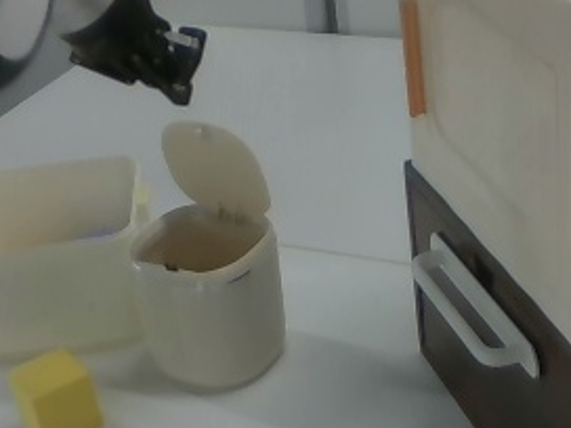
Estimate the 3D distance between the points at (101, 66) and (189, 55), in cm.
9.6
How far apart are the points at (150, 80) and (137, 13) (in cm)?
10.7
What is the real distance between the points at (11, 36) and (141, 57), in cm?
20.1
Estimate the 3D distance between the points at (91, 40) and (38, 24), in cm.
12.3
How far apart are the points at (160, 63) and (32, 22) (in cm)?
21.9
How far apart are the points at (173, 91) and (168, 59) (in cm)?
3.0
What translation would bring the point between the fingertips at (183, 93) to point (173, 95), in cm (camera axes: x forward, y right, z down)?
-1.8, -0.8, 0.5
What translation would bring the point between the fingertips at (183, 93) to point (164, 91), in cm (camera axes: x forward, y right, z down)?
-2.4, -1.4, 0.2
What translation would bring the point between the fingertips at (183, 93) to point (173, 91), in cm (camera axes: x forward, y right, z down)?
-2.7, -0.7, 0.3
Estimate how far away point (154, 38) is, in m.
1.01
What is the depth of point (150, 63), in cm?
103.6
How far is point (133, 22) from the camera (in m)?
0.98
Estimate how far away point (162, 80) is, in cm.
107.5
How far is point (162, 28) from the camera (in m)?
1.01
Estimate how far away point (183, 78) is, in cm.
106.3
